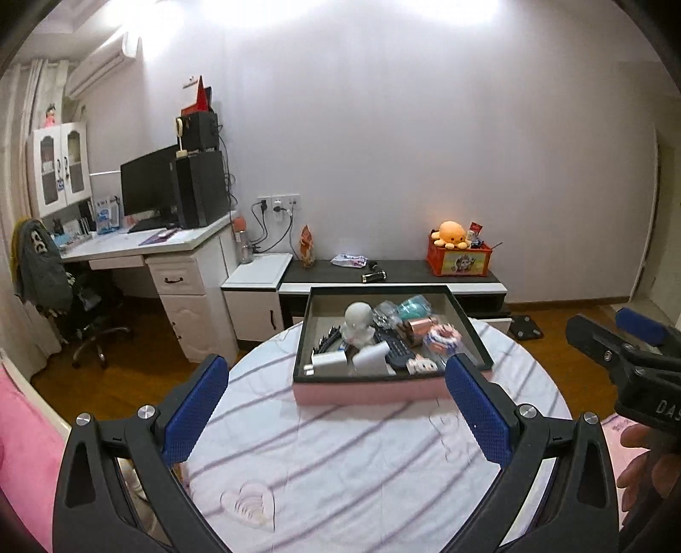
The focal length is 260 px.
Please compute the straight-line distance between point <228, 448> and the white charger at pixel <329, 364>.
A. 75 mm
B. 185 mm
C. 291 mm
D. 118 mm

B.

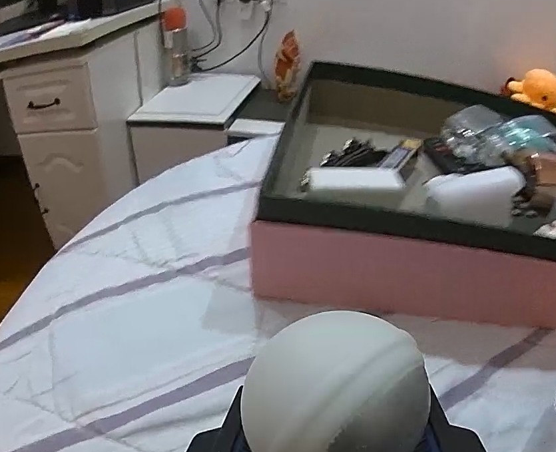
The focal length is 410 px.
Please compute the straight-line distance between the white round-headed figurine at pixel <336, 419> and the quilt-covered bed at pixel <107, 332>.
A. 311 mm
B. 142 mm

B.

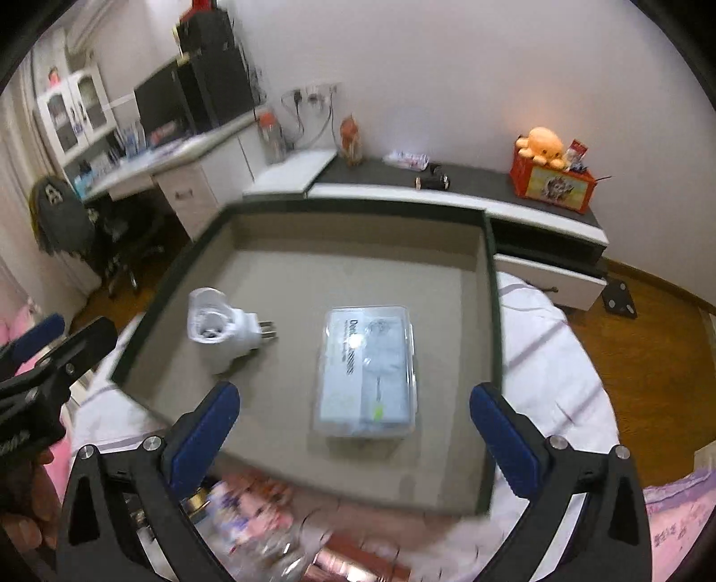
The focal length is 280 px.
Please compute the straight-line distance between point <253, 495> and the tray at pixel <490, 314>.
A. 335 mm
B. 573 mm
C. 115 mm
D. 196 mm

D.

